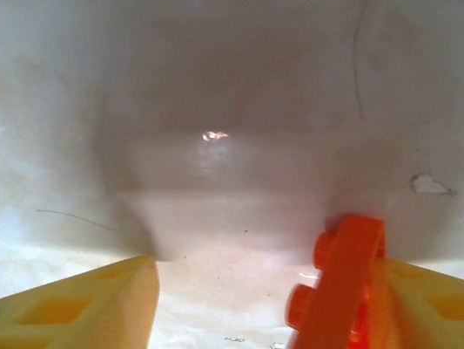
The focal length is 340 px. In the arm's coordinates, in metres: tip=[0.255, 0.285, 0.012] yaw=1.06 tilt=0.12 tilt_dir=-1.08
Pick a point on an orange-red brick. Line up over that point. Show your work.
Orange-red brick: pixel (339, 280)
Going straight down, the gripper lands at: (259, 260)
Offset right in the image ≈ 0.018 m
Offset up in the image ≈ 0.017 m, after correcting for the viewing angle (in raw pixels, the point is below the landing spot)
Image right, in the arm's axes = (cos(yaw), sin(yaw)) = (cos(1.06), sin(1.06)) = (0.489, 0.872)
Image up, in the arm's axes = (-sin(yaw), cos(yaw)) = (-0.872, 0.489)
Move = offset right * image right + offset up * image up = 0.018 * (0.489, 0.872) + 0.017 * (-0.872, 0.489) = (-0.006, 0.024) m
New position = tip + move = (0.255, 0.285) + (-0.006, 0.024) = (0.249, 0.309) m
Length of the move = sqrt((-0.006)^2 + 0.024^2) = 0.025 m
Lined up to begin with (within 0.02 m)? 0.025 >= 0.02, so no
